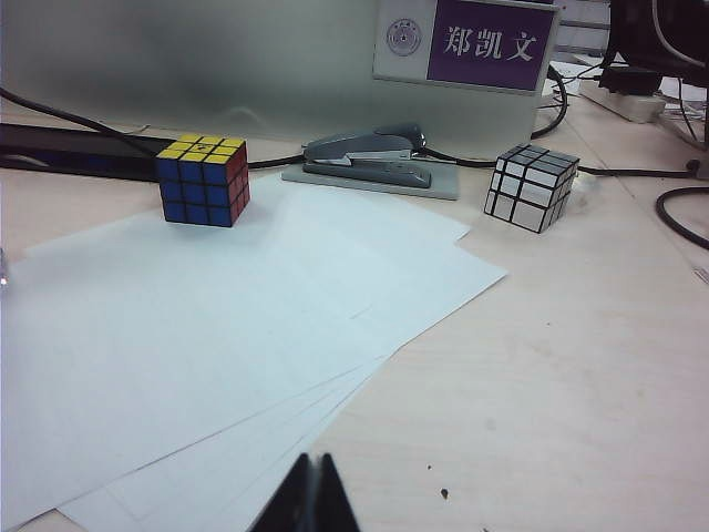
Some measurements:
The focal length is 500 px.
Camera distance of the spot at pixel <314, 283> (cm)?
It's about 37.0 cm away.

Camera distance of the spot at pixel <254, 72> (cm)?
It's about 58.0 cm away.

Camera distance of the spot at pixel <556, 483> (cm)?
It's about 24.7 cm away.

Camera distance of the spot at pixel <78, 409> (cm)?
It's about 26.3 cm away.

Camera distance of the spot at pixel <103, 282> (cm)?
It's about 35.4 cm away.

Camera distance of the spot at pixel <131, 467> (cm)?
It's about 23.8 cm away.

